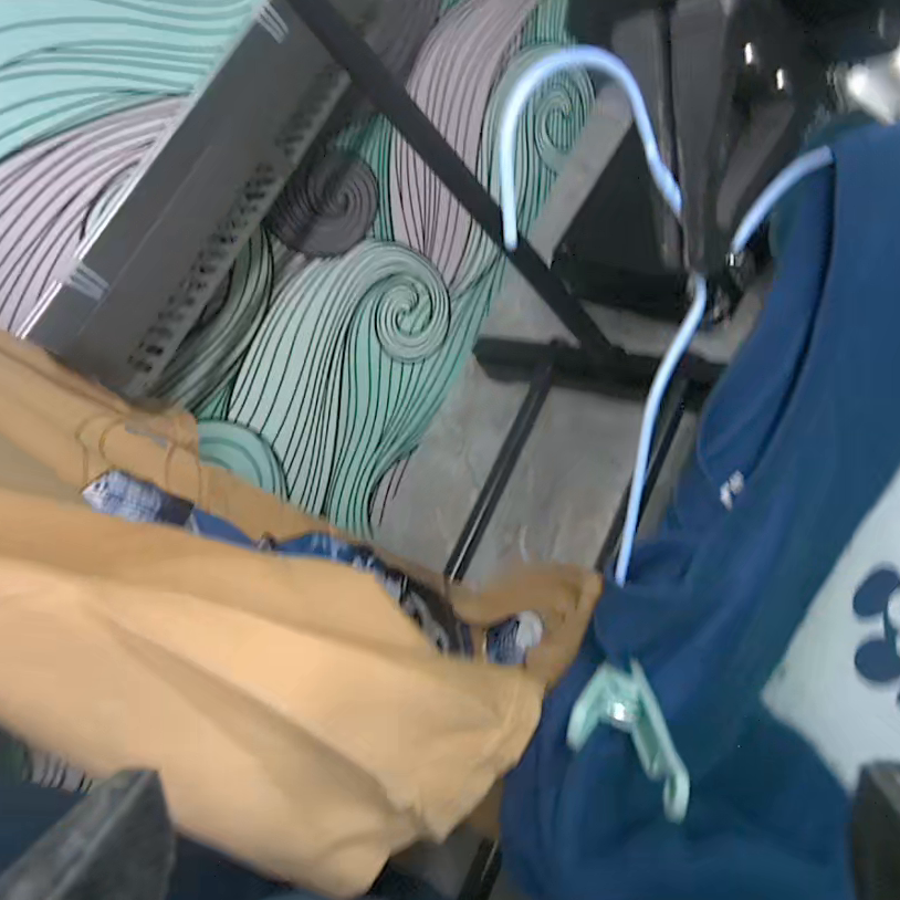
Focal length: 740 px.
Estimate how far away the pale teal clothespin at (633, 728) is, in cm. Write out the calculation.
True span ≈ 4.7 cm
Edge pixels: (583, 692), (686, 766)
Span in the image = √((686 − 583)² + (766 − 692)²) = 127 px
Depth = focal length × true span / span in the image = 740 × 4.7 / 127 = 27.4 cm
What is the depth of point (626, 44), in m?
0.237
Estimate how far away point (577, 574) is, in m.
0.602
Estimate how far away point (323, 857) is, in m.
0.269
